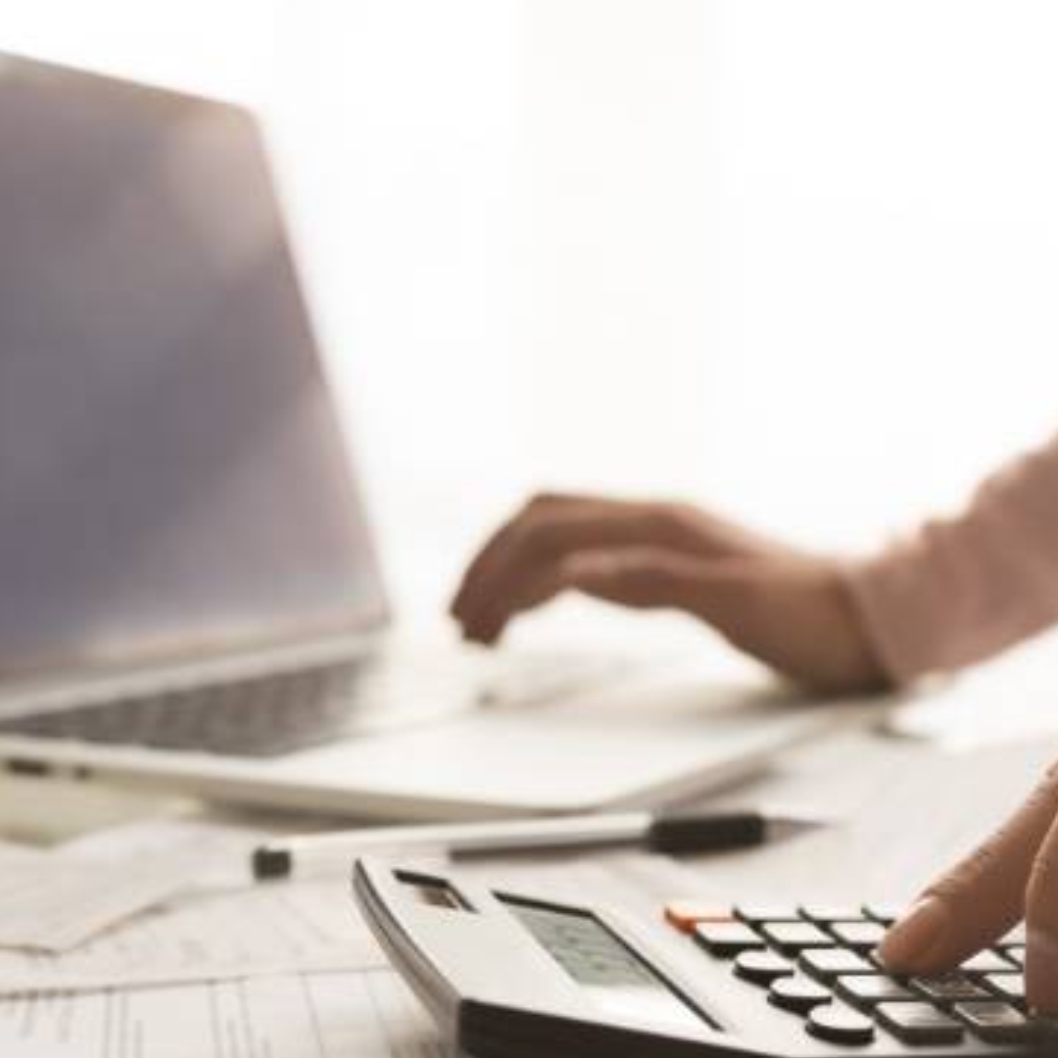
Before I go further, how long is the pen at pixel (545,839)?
About 12.6 cm.
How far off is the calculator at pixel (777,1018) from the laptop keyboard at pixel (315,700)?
About 34.7 cm.
